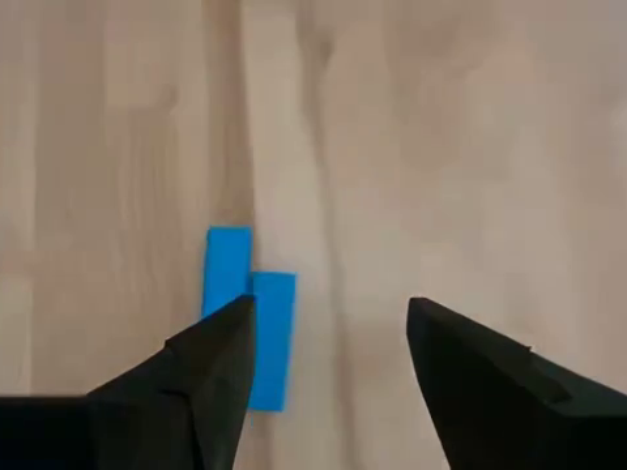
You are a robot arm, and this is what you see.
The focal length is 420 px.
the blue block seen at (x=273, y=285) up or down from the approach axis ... down
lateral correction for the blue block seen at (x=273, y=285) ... left
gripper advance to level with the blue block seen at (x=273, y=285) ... 12.0 cm
